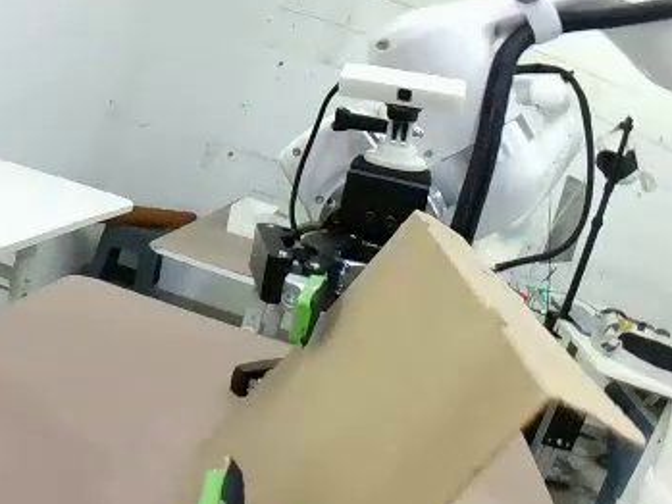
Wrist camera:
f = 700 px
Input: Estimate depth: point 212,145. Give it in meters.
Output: Close to 3.209 m.
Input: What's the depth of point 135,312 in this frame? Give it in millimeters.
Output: Looks like 787 mm.
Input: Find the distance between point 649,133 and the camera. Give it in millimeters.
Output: The depth is 3176 mm.
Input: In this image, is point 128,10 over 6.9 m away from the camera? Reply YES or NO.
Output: NO
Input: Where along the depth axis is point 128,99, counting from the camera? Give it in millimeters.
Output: Roughly 3164 mm from the viewpoint.
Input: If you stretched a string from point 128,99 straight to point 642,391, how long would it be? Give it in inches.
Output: 99.6 in or so.
